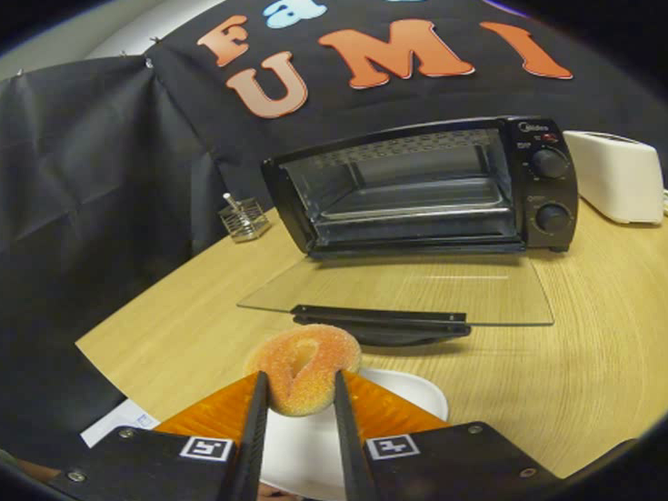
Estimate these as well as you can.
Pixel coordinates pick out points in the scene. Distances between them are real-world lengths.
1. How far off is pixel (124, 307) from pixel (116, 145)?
Approx. 70.0 cm.
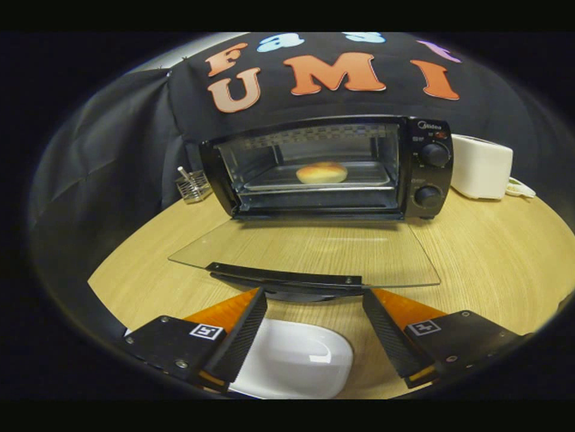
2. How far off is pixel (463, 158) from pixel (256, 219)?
Approx. 48.9 cm.
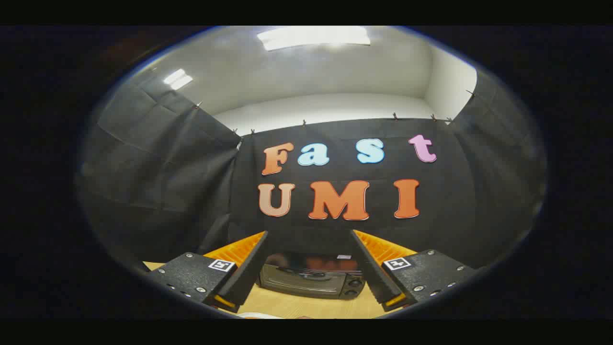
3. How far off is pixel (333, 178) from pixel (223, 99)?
Approx. 270.3 cm.
